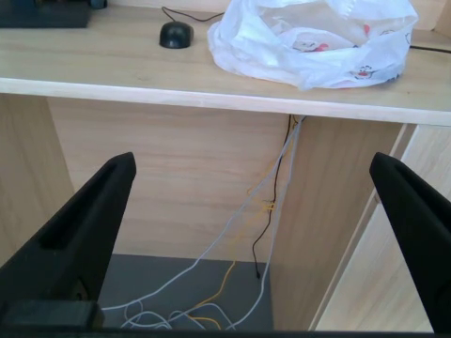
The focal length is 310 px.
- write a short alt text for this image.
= a robot gripper facing a light wood desk with loose cables dangling underneath it.
- Straight-line distance, the shopping bag @ (318, 42) to the mouse @ (176, 36), in mm?
= 233
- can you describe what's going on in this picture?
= it's a view of a light wood desk with some things on top and an open space underneath. a black mouse and a white plastic bag sit on the desktop, and white, yellow and black cables hang down behind it, with some lying on the grey floor. dark gripper fingers stick in from both sides.
- Quick one: is the mouse @ (176, 36) under 30 millimeters wide? (Y/N)
= N
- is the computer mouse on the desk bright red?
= no, the mouse is black.
